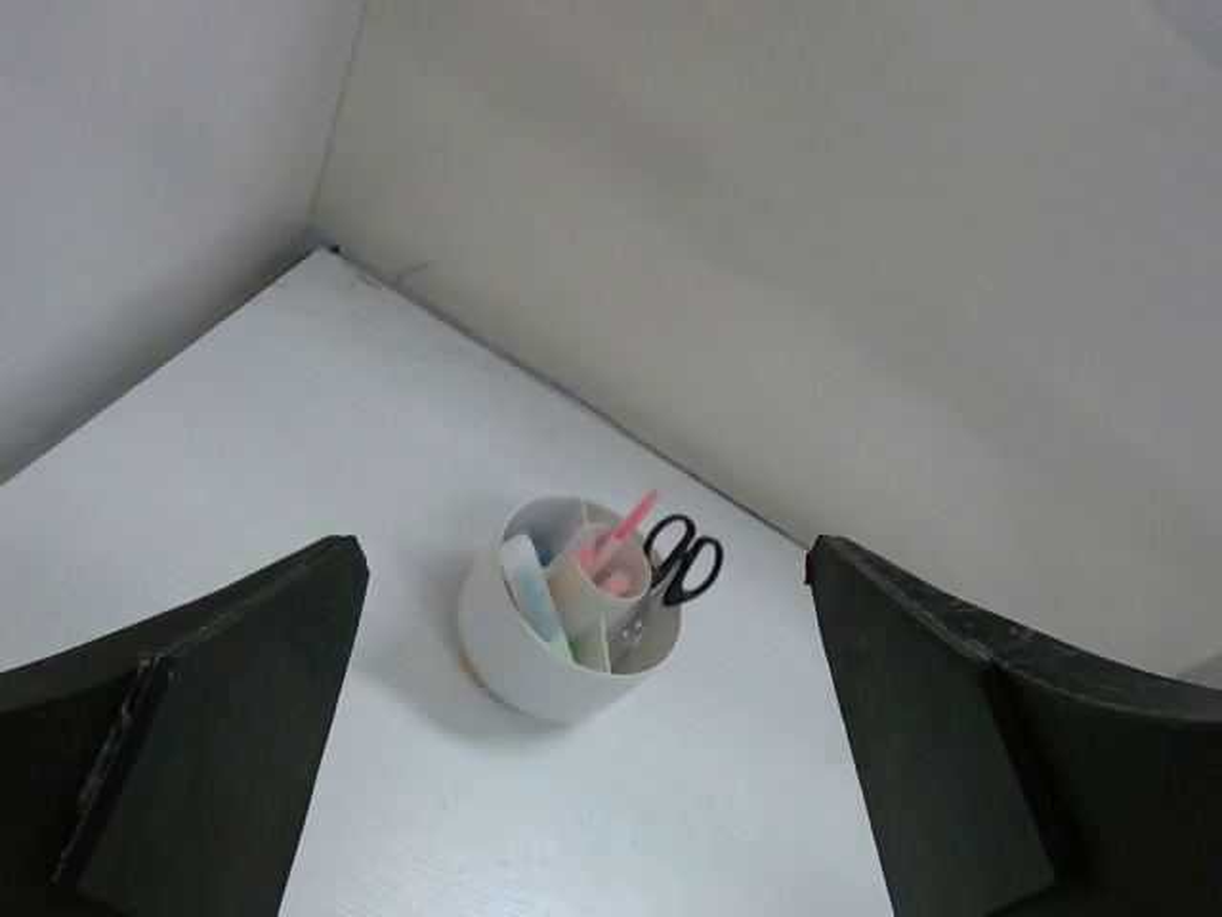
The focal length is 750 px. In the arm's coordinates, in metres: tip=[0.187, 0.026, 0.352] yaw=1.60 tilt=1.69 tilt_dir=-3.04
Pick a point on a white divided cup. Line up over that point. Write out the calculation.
White divided cup: pixel (558, 688)
Going straight down, the gripper lands: below the image
Error right in the image ≈ 0.135 m
Error up in the image ≈ 0.157 m
Image right, in the arm's axes = (cos(yaw), sin(yaw)) = (cos(1.60), sin(1.60)) = (-0.029, 1.000)
Image up, in the arm's axes = (-sin(yaw), cos(yaw)) = (-1.000, -0.029)
Move = error right · image right + error up · image up = 0.135 · (-0.029, 1.000) + 0.157 · (-1.000, -0.029) = (-0.161, 0.130) m
Goal = tip + move = (0.187, 0.026) + (-0.161, 0.130) = (0.026, 0.156) m
Length of the move = √((-0.161)² + 0.130²) = 0.207 m
Lined up before moving (within 0.02 m)? 0.207 ≥ 0.02, so no
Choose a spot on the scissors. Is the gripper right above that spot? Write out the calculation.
Scissors: pixel (673, 591)
Going straight down, the gripper lands: below the image
Error right in the image ≈ 0.204 m
Error up in the image ≈ 0.239 m
Image right, in the arm's axes = (cos(yaw), sin(yaw)) = (cos(1.60), sin(1.60)) = (-0.029, 1.000)
Image up, in the arm's axes = (-sin(yaw), cos(yaw)) = (-1.000, -0.029)
Move = error right · image right + error up · image up = 0.204 · (-0.029, 1.000) + 0.239 · (-1.000, -0.029) = (-0.245, 0.197) m
Goal = tip + move = (0.187, 0.026) + (-0.245, 0.197) = (-0.058, 0.223) m
Length of the move = √((-0.245)² + 0.197²) = 0.314 m
Lined up (within 0.02 m)? 0.314 ≥ 0.02, so no
